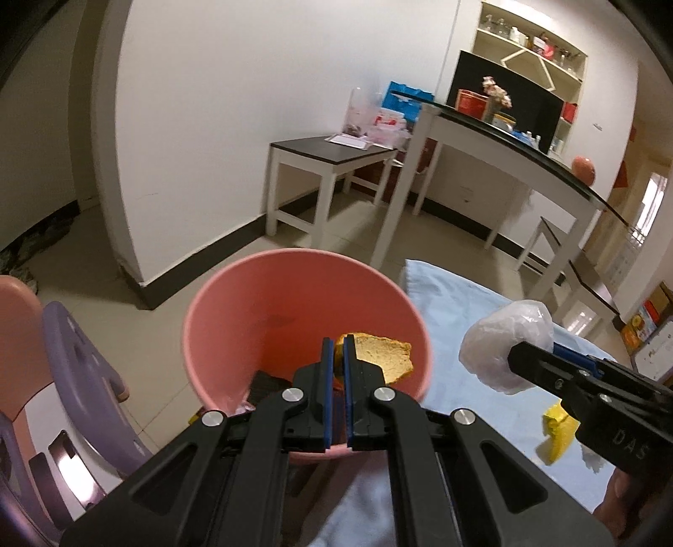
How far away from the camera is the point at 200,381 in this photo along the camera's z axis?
164 millimetres

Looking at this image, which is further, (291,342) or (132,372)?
(132,372)

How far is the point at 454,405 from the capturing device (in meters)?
0.216

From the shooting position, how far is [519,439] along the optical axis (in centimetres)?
18.8

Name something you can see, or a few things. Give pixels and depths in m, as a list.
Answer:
- pink bin [235,311]: 0.277 m

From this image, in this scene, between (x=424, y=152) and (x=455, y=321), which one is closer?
(x=455, y=321)

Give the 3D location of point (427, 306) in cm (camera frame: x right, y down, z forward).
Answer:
(11.1, 3.7, 31.0)

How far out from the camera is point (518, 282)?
144.3 cm

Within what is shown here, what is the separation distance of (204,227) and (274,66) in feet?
2.156

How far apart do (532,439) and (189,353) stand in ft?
1.175

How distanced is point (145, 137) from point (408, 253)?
1293 millimetres

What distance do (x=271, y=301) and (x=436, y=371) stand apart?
21.3 cm

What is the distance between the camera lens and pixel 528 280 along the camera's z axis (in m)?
1.508

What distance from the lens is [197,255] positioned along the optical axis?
0.848 m

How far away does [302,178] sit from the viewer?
4.327ft

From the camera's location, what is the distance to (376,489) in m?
0.146

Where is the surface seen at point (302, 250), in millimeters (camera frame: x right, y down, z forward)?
(-42, -31, 297)

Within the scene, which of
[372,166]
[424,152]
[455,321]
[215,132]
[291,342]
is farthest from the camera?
[372,166]
